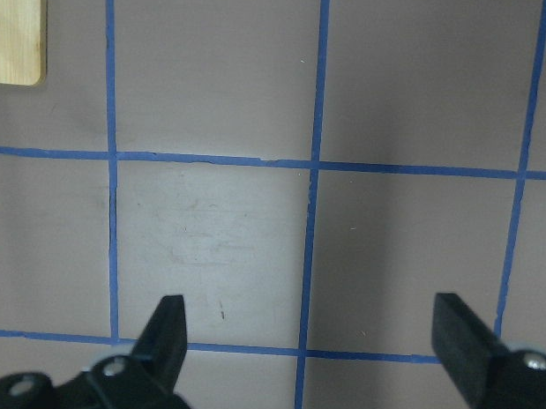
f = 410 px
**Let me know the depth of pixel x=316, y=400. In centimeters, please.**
50.9 cm

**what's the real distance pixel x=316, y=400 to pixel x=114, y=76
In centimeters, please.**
46.3 cm

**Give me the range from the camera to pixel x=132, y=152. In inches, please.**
19.2 in

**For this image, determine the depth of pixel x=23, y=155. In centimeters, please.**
49.3 cm

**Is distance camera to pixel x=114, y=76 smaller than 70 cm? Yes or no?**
yes

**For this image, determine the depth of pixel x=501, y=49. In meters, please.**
0.466 m

